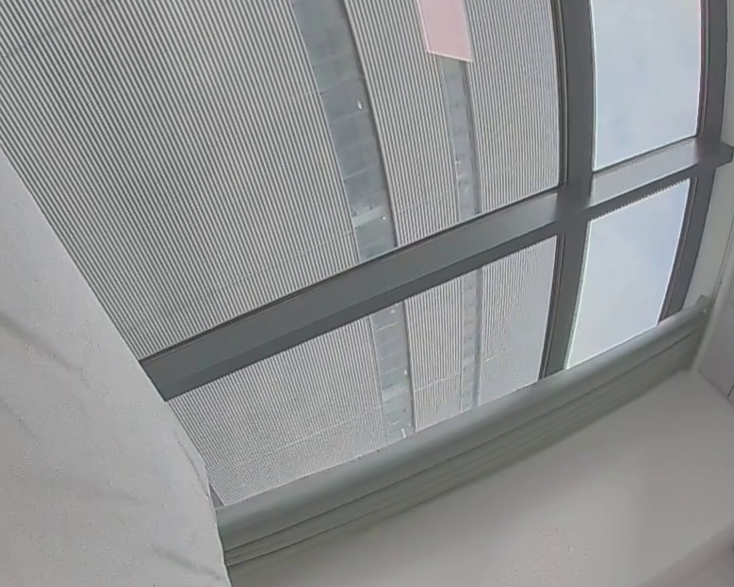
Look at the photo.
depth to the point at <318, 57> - 1.2 meters.
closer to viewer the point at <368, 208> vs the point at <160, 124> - The point at <160, 124>.
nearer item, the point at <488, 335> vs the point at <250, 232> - The point at <250, 232>.
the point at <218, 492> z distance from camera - 1.8 meters.
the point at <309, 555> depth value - 2.0 meters.
